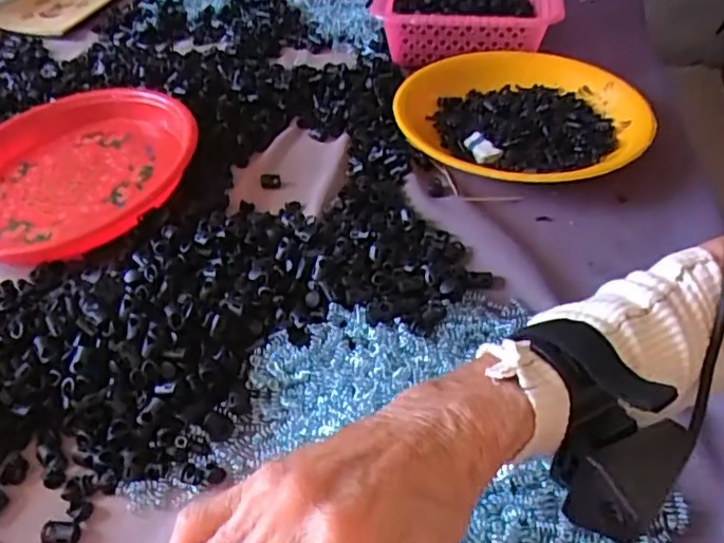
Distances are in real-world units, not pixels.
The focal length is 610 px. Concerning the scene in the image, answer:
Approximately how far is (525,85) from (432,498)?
1.932ft

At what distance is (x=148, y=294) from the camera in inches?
17.26

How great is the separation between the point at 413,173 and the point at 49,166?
37.6 cm

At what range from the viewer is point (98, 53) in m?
0.740

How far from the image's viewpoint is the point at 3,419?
39.6cm

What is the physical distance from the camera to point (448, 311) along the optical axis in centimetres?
45.5

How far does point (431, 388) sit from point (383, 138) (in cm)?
40.4

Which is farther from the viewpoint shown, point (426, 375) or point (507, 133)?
point (507, 133)

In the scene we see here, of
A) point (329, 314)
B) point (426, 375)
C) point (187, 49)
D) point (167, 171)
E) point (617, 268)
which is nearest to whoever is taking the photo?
point (426, 375)

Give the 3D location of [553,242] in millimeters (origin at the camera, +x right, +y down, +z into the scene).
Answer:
(164, -25, 535)

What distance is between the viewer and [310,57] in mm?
798

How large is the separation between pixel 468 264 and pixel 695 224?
0.202 metres

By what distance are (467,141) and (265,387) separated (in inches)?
13.26

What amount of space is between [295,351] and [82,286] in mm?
179

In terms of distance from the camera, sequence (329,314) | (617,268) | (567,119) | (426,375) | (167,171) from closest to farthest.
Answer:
(426,375)
(329,314)
(617,268)
(167,171)
(567,119)

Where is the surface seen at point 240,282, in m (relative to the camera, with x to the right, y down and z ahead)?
(-0.095, 0.009, 0.476)

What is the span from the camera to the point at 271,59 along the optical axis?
789mm

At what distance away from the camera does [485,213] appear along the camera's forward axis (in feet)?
1.822

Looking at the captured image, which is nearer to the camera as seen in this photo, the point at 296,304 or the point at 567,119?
the point at 296,304

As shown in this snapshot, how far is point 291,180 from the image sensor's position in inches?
24.14

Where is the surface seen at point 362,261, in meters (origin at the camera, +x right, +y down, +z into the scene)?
(0.000, -0.008, 0.488)

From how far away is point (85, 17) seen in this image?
0.921 m
